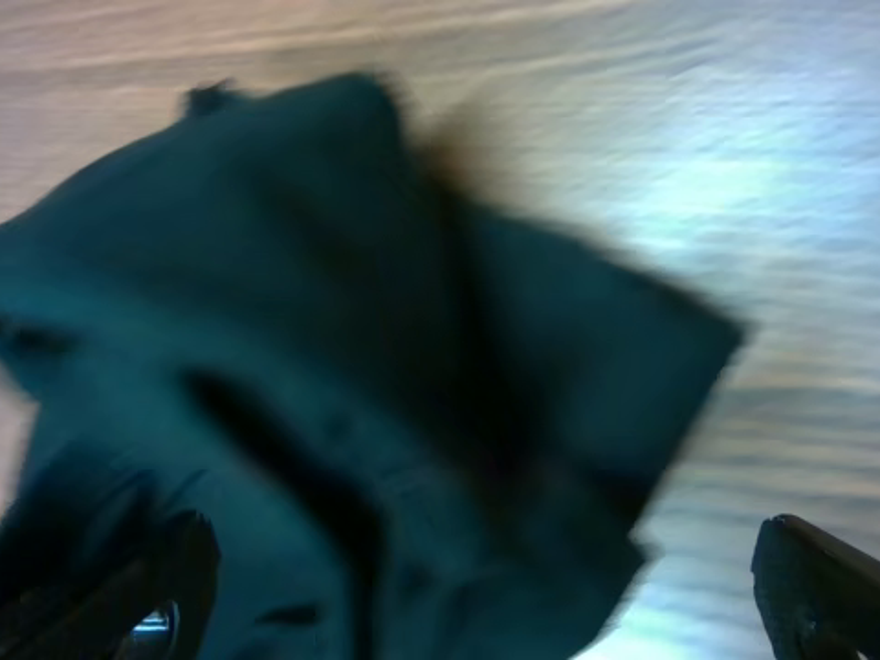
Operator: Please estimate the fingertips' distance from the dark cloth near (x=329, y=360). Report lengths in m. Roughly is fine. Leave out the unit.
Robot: 0.05
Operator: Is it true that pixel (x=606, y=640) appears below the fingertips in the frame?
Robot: yes
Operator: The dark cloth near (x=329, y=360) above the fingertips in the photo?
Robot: yes
